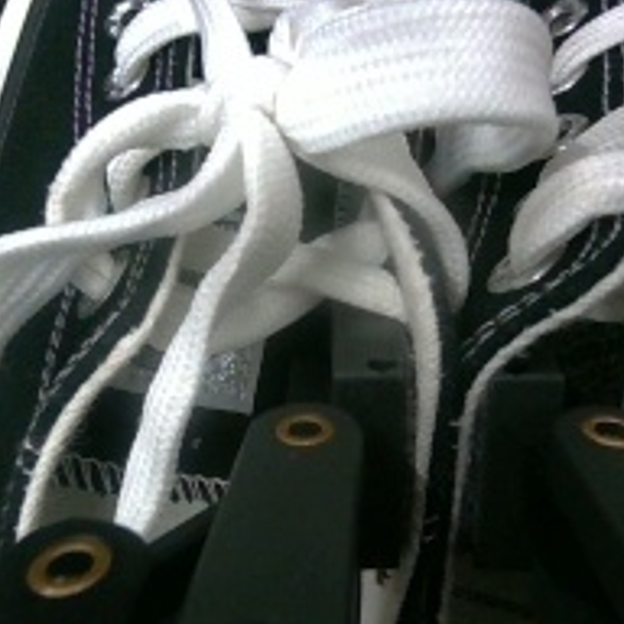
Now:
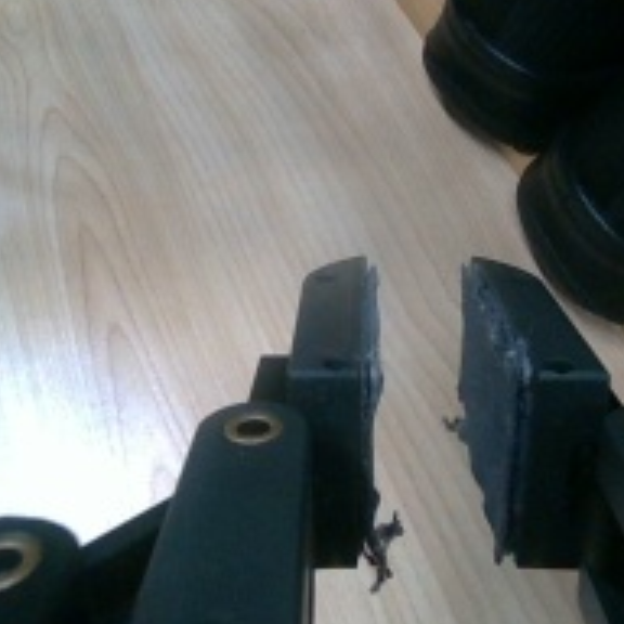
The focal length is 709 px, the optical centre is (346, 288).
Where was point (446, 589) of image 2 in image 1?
hidden
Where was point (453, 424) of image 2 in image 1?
hidden
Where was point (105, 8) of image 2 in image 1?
out of view
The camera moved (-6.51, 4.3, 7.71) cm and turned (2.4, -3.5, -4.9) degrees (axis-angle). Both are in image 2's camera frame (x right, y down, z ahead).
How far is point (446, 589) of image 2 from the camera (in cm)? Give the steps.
Same point in image 1: hidden, so can't triangulate
Depth ~ 23.5 cm
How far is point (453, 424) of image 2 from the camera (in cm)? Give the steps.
Same point in image 1: hidden, so can't triangulate
Depth ~ 26.1 cm
